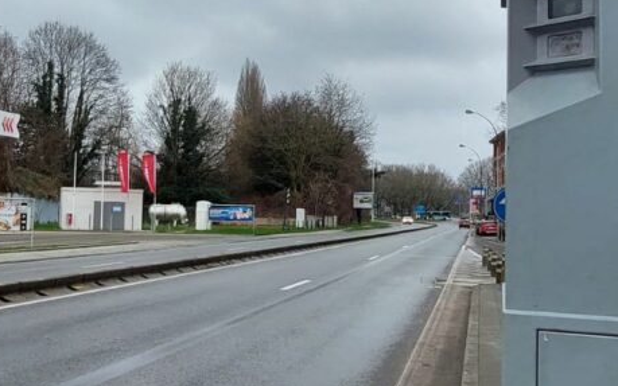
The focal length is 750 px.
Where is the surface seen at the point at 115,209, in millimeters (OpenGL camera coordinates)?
(-14799, -1238, -55748)

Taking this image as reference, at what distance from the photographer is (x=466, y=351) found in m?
9.95

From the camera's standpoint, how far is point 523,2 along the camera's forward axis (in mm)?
2767

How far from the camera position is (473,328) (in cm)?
1171

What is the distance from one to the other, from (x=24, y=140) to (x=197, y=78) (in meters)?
20.7

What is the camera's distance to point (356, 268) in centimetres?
2541

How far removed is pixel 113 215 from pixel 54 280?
1656 inches

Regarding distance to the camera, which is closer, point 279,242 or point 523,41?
point 523,41

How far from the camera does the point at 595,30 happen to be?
2.56 metres

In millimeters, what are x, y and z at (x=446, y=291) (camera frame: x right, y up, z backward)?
(3187, -2326, -19012)

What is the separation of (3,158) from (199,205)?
16.9 metres

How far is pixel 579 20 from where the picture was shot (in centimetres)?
263

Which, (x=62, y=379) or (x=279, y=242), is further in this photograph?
(x=279, y=242)

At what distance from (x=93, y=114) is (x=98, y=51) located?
6075 millimetres

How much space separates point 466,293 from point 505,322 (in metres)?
16.3

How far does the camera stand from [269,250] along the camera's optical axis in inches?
1283

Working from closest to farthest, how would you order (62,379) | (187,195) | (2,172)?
(62,379) → (2,172) → (187,195)

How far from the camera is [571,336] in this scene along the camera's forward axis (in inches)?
96.6

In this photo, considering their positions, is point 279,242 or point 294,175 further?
point 294,175

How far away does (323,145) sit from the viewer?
7553 centimetres

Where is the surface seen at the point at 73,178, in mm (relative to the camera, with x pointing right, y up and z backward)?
(-21002, 1287, -64556)

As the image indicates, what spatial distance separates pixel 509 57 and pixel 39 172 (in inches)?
2530

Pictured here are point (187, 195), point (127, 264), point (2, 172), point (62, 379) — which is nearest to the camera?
point (62, 379)
